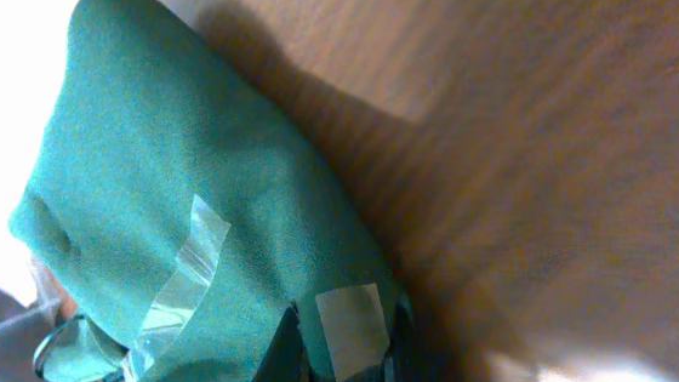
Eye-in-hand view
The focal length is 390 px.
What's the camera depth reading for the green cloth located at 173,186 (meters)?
0.114 m.
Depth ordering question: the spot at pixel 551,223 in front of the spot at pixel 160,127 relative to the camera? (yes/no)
Yes.
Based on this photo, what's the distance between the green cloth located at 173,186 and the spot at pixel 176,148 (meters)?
0.011 m.
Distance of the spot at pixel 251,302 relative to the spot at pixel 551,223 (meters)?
0.075 m.
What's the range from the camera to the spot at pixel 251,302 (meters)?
0.106 m.
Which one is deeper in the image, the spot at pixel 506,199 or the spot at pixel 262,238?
The spot at pixel 262,238.
